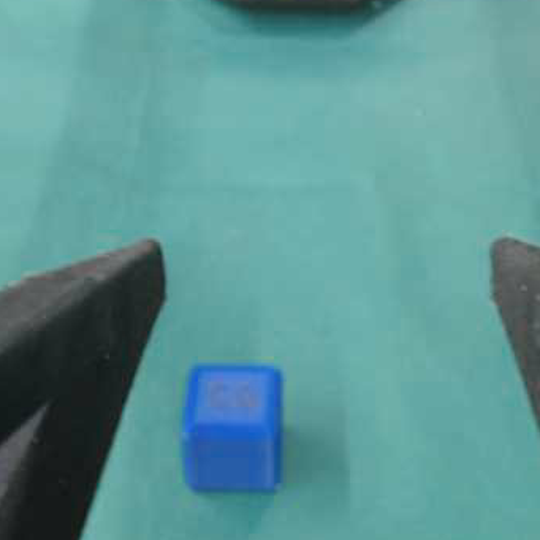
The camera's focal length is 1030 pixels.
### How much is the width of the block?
4 cm.

